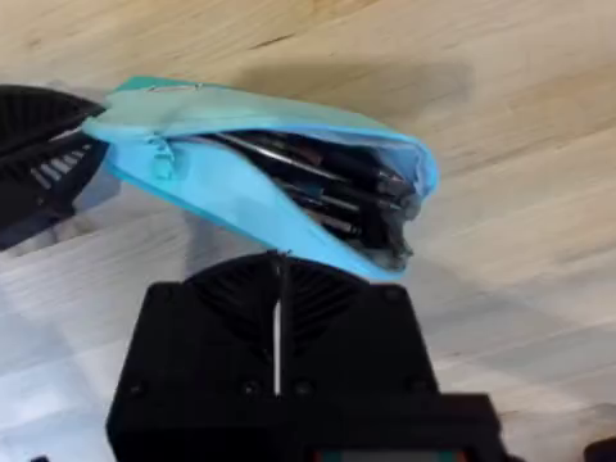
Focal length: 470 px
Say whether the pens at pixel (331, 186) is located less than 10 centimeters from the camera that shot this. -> No
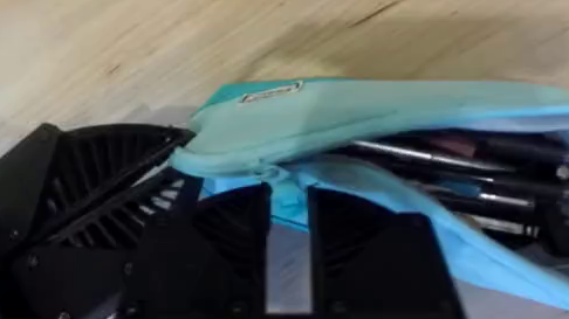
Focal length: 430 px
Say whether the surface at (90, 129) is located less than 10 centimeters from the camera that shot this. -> No
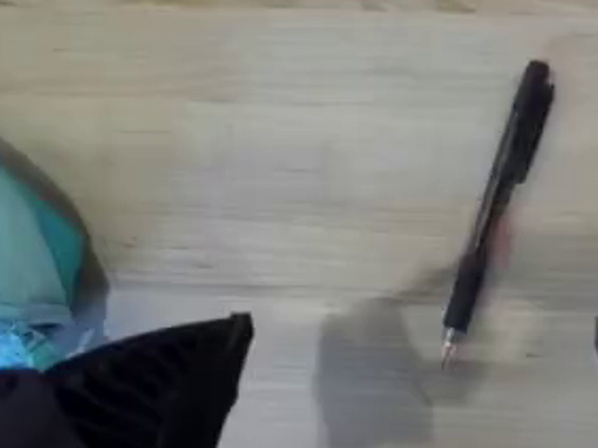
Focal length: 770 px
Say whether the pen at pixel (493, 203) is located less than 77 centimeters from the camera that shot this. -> Yes
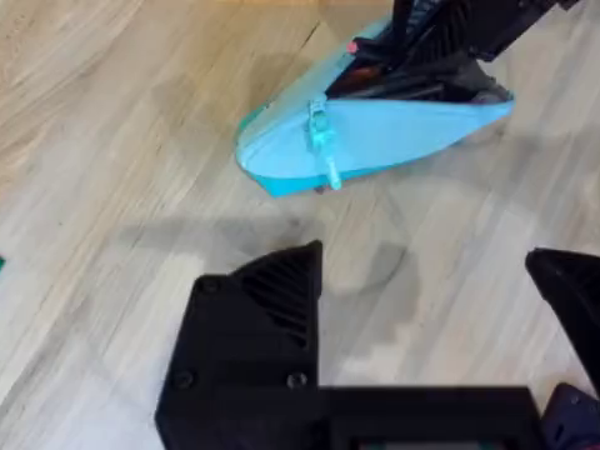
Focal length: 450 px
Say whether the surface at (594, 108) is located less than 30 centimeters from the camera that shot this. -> No
